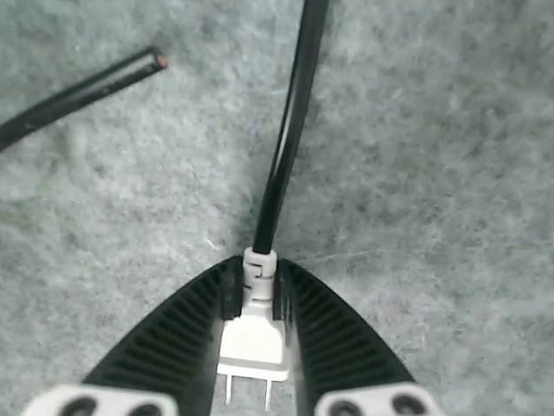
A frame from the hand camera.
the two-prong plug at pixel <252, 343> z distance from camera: 0.121 metres
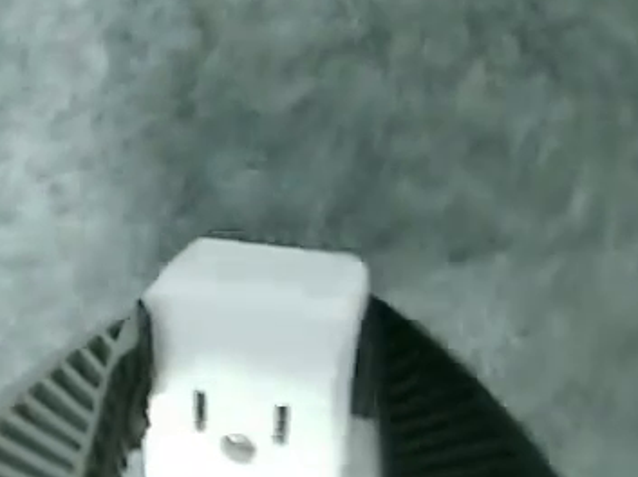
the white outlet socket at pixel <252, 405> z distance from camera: 0.116 metres
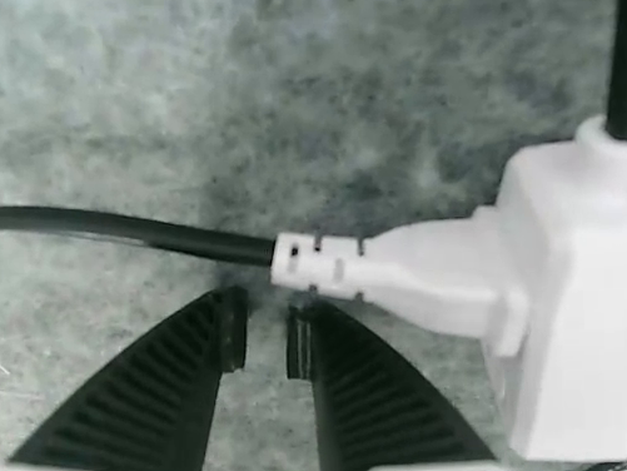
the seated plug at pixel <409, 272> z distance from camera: 0.089 metres
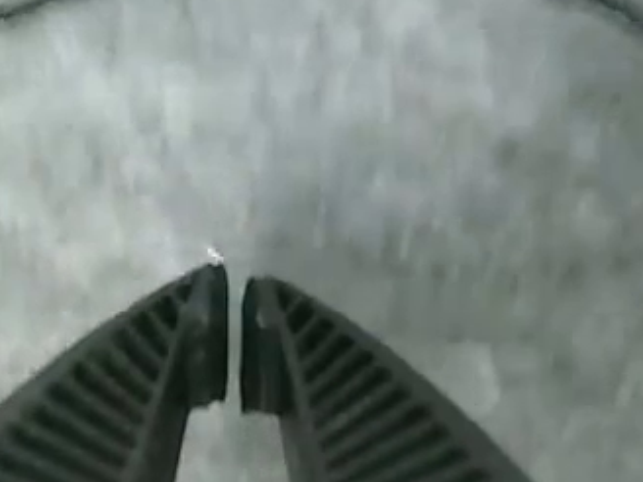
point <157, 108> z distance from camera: 0.135 metres
